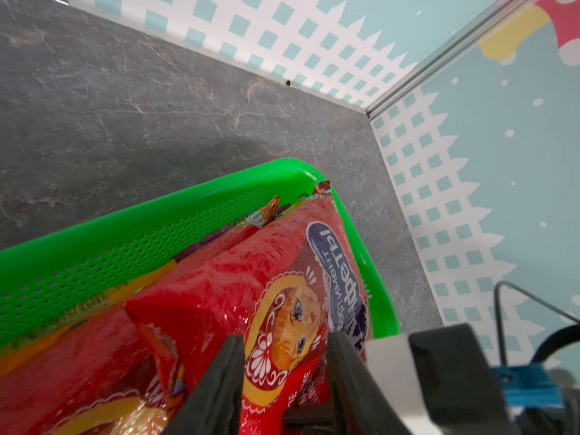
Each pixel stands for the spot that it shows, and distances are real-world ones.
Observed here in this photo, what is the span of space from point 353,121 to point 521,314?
0.56 metres

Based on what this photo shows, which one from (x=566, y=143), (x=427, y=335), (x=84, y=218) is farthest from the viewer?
(x=566, y=143)

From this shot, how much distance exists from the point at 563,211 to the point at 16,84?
84.9 centimetres

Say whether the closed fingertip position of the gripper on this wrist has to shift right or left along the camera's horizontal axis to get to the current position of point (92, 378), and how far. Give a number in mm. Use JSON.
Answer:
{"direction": "left", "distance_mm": 83}

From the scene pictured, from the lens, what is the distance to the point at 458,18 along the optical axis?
1.755 ft

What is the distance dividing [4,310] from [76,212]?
0.11 m

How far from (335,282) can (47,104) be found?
32.4 centimetres

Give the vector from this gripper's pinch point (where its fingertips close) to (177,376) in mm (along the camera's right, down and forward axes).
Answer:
(-49, 20, 15)

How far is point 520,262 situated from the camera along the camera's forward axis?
54.0 centimetres

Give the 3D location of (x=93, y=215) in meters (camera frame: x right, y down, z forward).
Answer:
(-0.193, -0.002, 0.232)

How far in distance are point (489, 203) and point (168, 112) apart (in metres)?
0.68

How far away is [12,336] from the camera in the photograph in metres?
0.15

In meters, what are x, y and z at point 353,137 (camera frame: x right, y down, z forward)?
(0.157, -0.189, 0.609)

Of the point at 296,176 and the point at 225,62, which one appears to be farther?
the point at 225,62

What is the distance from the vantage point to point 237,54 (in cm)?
45.7

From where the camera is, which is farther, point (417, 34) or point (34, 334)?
point (417, 34)

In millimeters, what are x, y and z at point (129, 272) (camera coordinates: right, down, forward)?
(-127, 41, 189)

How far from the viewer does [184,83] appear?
0.35m

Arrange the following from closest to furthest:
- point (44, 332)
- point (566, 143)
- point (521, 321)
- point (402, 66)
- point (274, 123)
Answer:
point (44, 332) < point (274, 123) < point (566, 143) < point (521, 321) < point (402, 66)

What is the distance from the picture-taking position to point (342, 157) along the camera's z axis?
1.803 ft

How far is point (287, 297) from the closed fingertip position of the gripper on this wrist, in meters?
0.05

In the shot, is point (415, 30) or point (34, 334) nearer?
point (34, 334)

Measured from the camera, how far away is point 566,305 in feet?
1.62

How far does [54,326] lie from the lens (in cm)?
15.6

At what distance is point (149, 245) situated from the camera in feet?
0.62

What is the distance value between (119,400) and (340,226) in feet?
0.59

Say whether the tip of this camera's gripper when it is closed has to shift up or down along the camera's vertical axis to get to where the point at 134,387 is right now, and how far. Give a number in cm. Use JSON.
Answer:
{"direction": "down", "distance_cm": 2.5}
